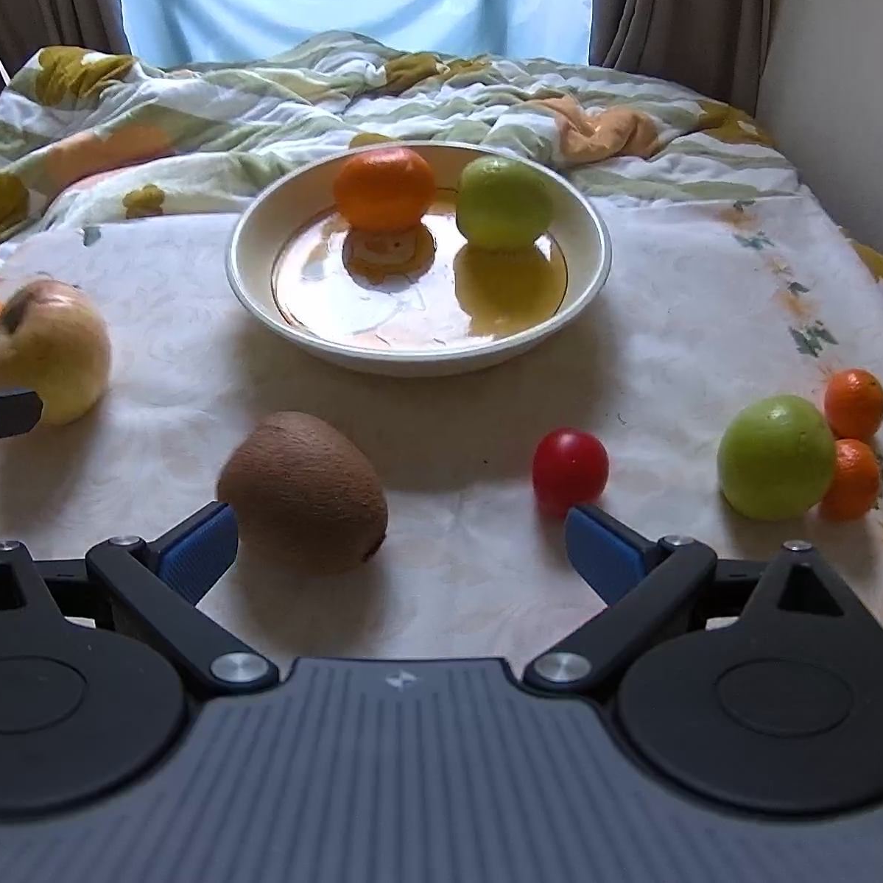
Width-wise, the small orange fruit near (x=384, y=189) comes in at 57 mm.
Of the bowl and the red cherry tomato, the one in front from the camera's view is the red cherry tomato.
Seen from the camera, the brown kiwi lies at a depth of 169 mm.
